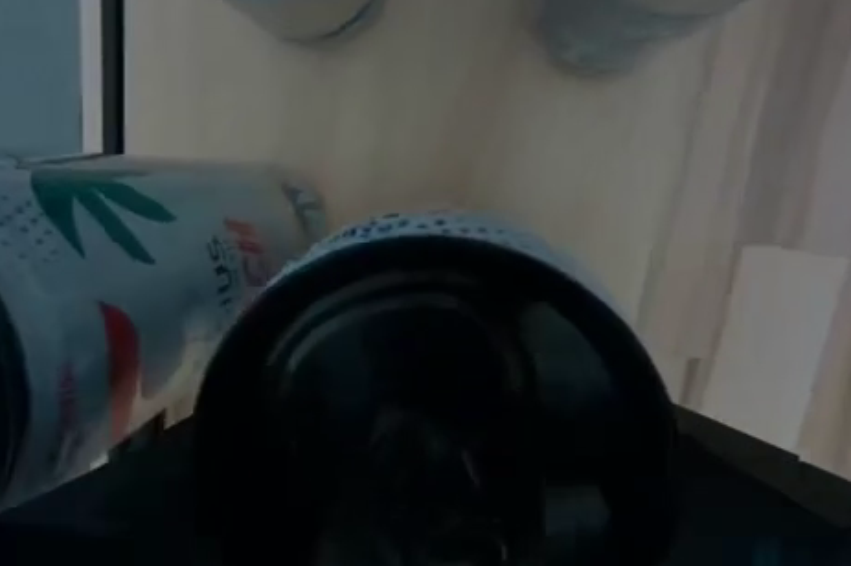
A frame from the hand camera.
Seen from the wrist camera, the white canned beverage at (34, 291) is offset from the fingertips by 5.5 cm left.
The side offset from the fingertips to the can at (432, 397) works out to 0.6 cm left.
